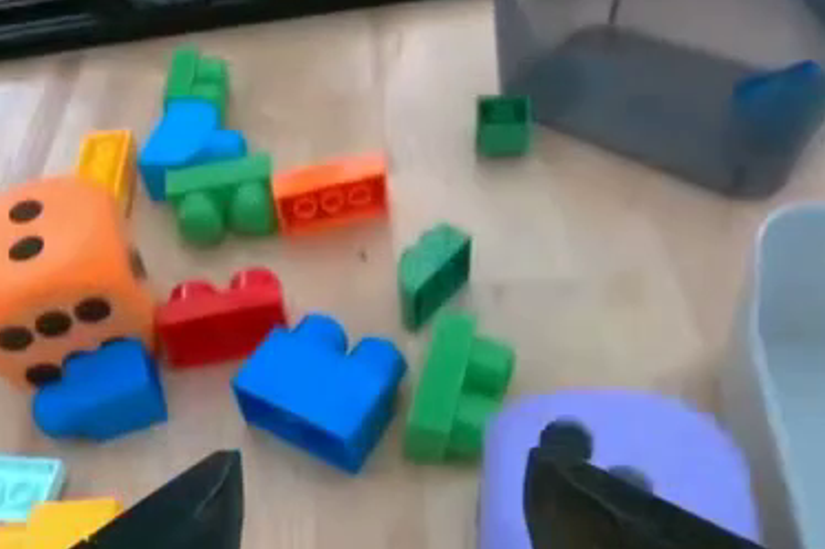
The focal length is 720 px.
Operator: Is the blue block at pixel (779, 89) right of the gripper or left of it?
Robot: right
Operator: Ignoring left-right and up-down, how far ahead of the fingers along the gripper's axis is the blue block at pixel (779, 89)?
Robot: around 27.4 centimetres
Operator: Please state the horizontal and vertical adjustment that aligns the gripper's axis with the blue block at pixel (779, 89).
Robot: right 21.8 centimetres, up 5.5 centimetres
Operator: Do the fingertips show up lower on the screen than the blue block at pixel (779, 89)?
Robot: yes
